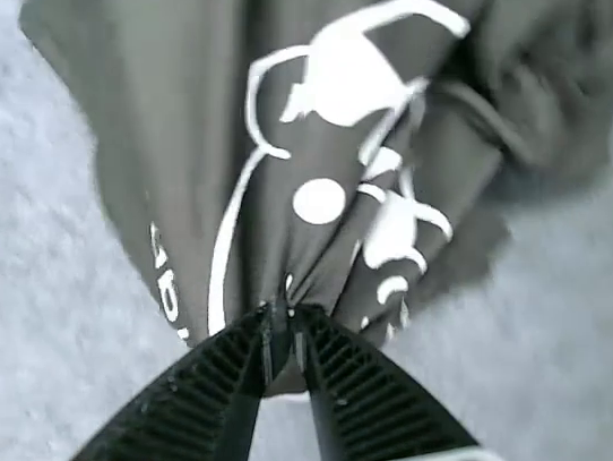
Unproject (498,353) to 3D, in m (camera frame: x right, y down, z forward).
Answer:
(0.097, 0.062, 0.259)

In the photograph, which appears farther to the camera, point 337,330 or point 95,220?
point 95,220

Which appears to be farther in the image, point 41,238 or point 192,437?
point 41,238

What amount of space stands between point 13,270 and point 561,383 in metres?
0.286

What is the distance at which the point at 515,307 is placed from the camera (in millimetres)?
253

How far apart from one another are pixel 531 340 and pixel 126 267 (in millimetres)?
206

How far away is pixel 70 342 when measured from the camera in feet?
0.879

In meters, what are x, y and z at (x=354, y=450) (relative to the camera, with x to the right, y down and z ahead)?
(0.008, 0.035, 0.083)

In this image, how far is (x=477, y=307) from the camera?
0.254 meters

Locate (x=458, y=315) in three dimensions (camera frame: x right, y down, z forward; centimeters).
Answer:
(7.6, 4.2, 25.5)

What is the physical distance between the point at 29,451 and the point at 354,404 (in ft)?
0.864

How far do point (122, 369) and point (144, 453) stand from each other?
20.3 cm

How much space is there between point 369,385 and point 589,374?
8.42 inches

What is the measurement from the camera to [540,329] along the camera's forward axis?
0.838ft

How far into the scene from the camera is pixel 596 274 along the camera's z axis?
0.248 meters

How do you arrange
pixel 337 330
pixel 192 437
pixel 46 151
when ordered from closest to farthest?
pixel 192 437 < pixel 337 330 < pixel 46 151

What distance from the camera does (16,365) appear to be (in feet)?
0.895

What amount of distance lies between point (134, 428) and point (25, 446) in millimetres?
246

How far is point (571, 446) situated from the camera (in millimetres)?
270

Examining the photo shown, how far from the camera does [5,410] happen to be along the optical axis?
27.8cm

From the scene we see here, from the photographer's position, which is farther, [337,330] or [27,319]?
[27,319]

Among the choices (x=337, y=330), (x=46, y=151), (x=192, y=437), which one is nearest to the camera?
(x=192, y=437)

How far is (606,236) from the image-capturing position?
24.4cm
